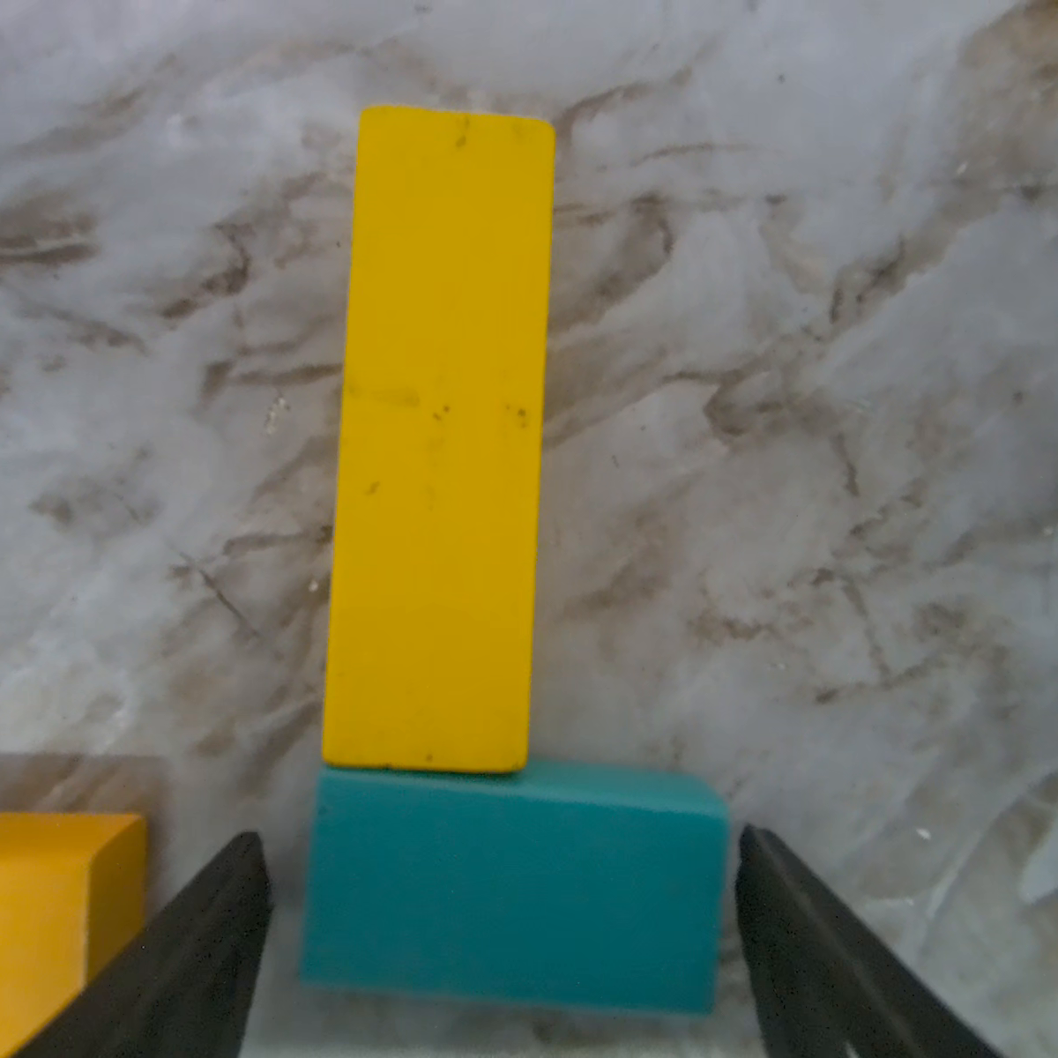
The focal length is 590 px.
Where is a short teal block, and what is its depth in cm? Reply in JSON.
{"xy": [514, 890], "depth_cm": 8.5}
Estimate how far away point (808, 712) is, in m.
0.102
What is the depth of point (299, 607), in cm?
10.0
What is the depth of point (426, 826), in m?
0.085
